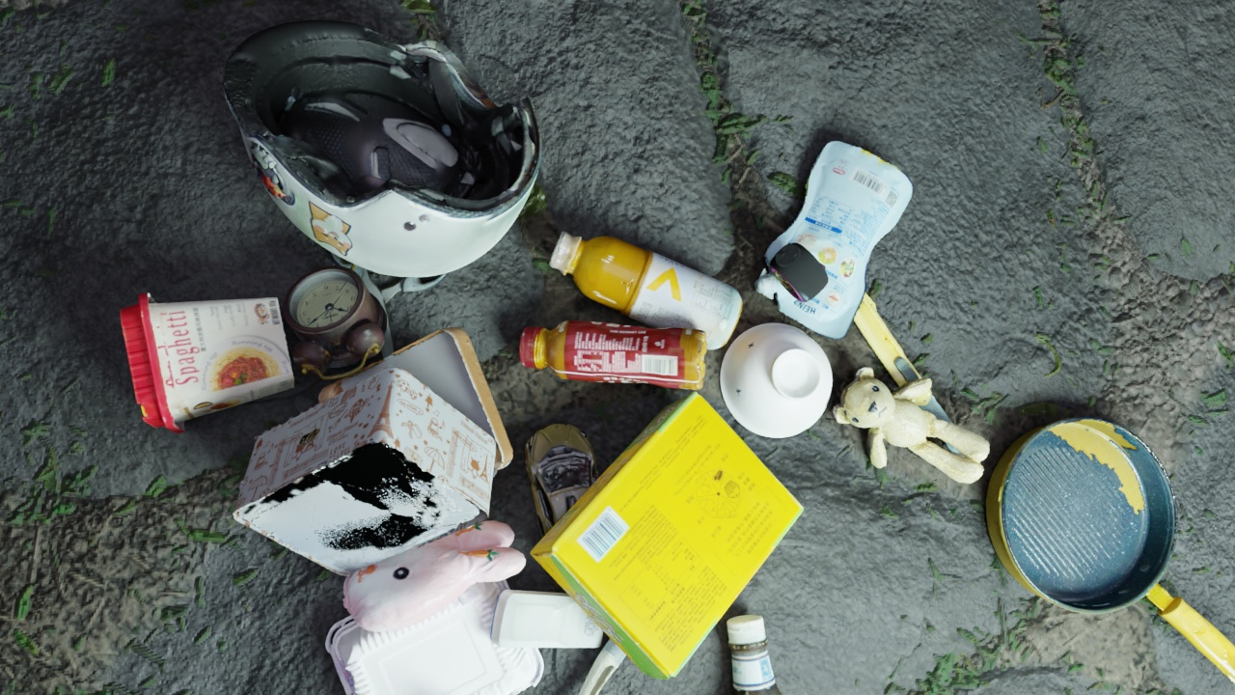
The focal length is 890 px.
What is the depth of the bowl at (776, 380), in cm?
87.7
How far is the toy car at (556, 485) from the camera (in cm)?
84.6
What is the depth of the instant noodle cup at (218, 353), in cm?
78.5
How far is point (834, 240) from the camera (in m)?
0.896
